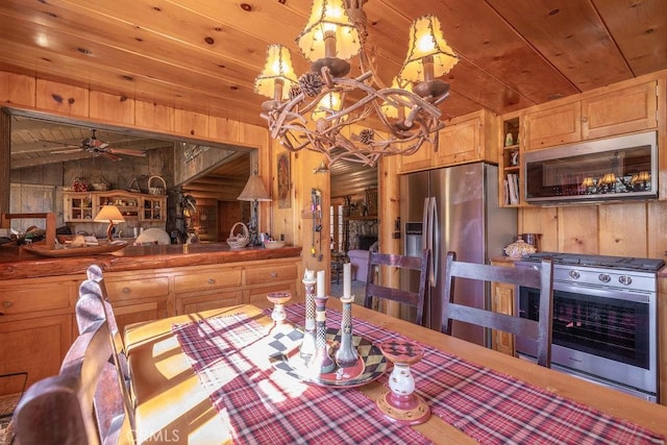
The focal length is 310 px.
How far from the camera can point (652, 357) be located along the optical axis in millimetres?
1855

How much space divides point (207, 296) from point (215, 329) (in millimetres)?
1235

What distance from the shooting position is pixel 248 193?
9.65 ft

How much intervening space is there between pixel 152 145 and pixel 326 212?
6998mm

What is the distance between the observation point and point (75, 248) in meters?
2.12

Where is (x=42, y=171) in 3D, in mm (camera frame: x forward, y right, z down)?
(7570, -7105, -1246)

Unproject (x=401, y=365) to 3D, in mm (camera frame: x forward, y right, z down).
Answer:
(785, 173, 361)

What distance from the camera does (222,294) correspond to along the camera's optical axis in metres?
2.55

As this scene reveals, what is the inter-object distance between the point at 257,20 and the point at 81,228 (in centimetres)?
853

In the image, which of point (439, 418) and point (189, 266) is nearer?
point (439, 418)

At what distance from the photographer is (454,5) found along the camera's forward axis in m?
1.45

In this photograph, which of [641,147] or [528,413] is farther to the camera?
[641,147]

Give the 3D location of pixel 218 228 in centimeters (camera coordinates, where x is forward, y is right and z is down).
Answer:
(959, -356, 19)

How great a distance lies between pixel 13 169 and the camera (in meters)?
7.22

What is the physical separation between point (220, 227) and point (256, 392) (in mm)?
9376

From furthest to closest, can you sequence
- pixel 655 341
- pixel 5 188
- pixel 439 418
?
pixel 5 188 > pixel 655 341 > pixel 439 418

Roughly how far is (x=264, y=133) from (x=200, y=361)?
2.59 m

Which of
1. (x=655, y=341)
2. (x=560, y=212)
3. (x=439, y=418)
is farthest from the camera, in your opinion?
(x=560, y=212)

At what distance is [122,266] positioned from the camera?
83.3 inches

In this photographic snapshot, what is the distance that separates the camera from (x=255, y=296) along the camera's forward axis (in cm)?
272

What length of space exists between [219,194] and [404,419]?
8732 mm

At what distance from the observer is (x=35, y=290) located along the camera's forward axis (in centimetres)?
188

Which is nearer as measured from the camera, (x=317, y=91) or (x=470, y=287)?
(x=317, y=91)
